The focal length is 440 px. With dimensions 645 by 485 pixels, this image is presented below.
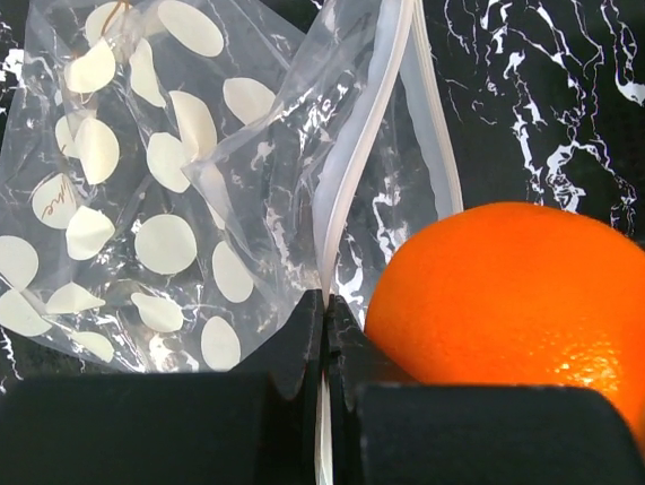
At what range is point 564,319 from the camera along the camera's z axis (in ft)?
0.28

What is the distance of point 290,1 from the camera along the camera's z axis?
28.3 cm

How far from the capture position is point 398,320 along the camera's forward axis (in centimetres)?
9.9

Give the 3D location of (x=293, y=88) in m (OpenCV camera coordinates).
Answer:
(-0.018, -0.095, 0.273)

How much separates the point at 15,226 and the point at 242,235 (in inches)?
5.33

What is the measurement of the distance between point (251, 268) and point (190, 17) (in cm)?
15.6

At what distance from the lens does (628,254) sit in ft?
0.31

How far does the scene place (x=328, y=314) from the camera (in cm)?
11.6

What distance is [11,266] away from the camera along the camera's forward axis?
267 mm

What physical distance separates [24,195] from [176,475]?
0.29 meters

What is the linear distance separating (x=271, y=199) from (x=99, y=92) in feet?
0.39

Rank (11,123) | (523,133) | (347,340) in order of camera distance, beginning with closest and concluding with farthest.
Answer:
(347,340) → (11,123) → (523,133)

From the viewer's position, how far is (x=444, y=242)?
4.06 inches

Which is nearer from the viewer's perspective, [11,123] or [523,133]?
[11,123]

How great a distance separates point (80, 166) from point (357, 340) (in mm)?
239

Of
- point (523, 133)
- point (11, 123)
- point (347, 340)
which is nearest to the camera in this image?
point (347, 340)

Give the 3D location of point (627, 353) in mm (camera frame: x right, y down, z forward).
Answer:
(60, 22, 85)

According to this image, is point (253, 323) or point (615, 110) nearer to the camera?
point (253, 323)

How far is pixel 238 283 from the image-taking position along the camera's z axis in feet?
0.89

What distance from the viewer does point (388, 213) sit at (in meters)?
0.30

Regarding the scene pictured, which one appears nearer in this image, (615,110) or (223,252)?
(223,252)

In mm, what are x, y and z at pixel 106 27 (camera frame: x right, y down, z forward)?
(-127, -126, 261)

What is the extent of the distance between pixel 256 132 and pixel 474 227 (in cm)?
19.8
